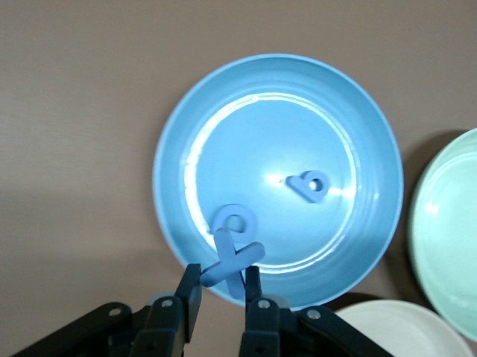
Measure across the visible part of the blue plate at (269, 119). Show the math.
Real size ≈ 19.7 cm
Edges: (165, 128), (397, 221)
Size in pixels = sqrt((397 - 165)^2 + (221 - 128)^2) = 250 px
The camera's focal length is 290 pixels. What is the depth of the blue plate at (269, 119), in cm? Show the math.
Distance from the camera = focal length * real size / size in pixels = 290 * 19.7 / 250 = 22.9 cm
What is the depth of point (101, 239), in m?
0.22
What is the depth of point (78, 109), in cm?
22.1
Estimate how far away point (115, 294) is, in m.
0.22
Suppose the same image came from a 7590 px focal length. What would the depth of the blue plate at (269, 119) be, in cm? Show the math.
Distance from the camera = focal length * real size / size in pixels = 7590 * 19.7 / 250 = 598.1 cm
